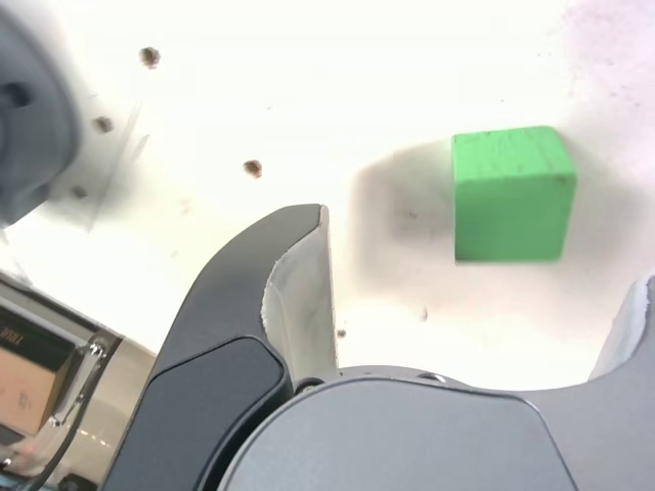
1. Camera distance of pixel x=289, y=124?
Maybe 18.7 centimetres.
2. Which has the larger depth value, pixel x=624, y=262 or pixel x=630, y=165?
Pixel x=624, y=262 lies farther out.
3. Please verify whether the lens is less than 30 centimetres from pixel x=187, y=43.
yes
